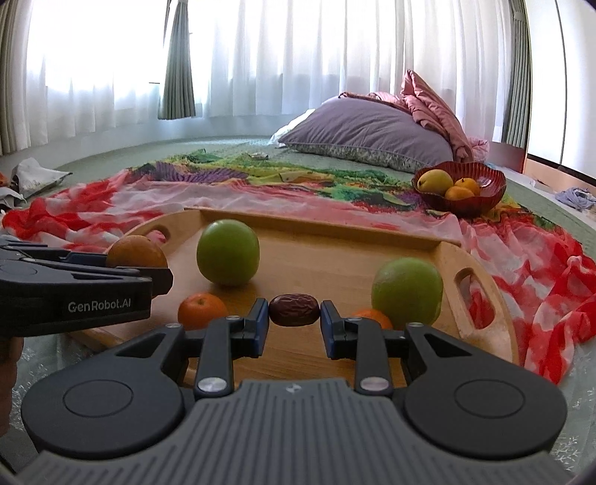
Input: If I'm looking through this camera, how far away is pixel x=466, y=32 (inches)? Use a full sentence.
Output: Measured from the camera, pixel x=466, y=32 is 43.3 inches away.
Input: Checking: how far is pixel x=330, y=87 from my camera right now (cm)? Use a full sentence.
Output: Measured from the camera, pixel x=330, y=87 is 147.8 centimeters away.
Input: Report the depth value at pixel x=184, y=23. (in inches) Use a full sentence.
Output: The distance between the lens and pixel x=184, y=23 is 50.0 inches.
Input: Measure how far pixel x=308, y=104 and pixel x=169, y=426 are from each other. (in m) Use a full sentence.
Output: A string stretched from pixel x=308, y=104 to pixel x=169, y=426 would measure 1.724 meters.
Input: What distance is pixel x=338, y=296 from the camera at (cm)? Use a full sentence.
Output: In this image, the depth of pixel x=338, y=296 is roughly 23.8 centimeters.
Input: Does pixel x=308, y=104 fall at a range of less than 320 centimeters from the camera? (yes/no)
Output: Yes
